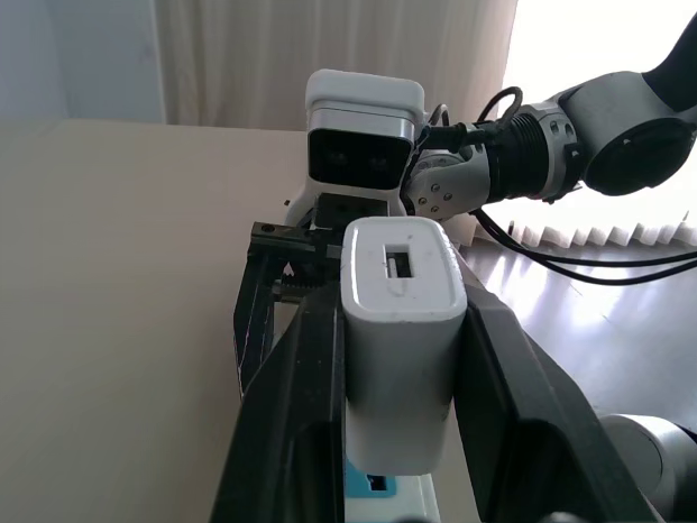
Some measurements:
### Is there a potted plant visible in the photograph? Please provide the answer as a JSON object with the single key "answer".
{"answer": "no"}

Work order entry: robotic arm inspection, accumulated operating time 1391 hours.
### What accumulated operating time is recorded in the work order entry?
1391 hours

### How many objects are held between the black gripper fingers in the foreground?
One object

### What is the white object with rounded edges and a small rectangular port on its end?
It is a USB power adapter.

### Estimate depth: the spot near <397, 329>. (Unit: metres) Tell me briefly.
Somewhere near 0.076 m.

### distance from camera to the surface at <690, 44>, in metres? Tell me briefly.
Approximately 0.250 m.

